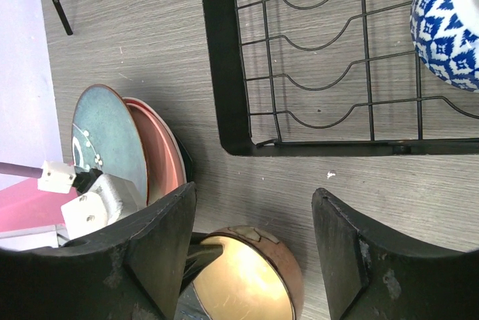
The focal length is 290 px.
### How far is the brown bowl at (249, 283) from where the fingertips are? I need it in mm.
232

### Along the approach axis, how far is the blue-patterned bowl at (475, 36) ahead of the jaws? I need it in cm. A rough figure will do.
7

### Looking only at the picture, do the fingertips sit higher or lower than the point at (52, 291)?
higher

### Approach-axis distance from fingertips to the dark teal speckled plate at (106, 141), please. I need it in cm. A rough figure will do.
21

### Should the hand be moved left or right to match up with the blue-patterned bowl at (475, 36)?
right

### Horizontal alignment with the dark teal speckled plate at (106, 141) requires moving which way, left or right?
left

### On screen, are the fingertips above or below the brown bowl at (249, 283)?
above

